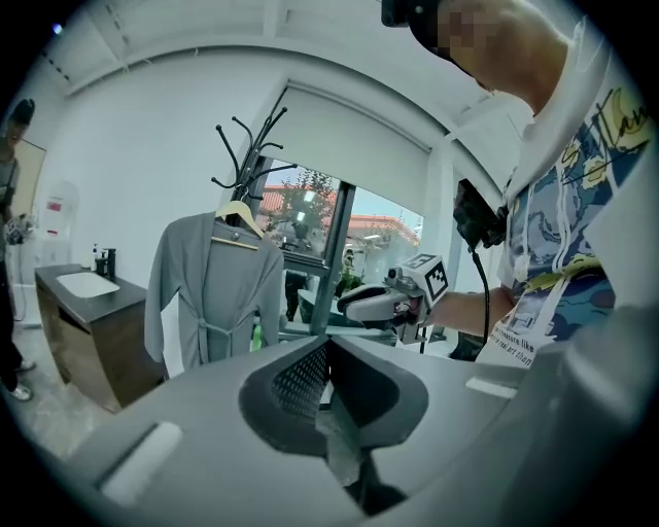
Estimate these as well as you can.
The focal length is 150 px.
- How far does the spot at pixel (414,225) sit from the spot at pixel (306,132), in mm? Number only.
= 1281
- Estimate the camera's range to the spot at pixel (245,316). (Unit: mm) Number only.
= 527
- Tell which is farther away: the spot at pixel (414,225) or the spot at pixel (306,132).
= spot at pixel (414,225)
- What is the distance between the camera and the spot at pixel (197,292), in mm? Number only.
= 441
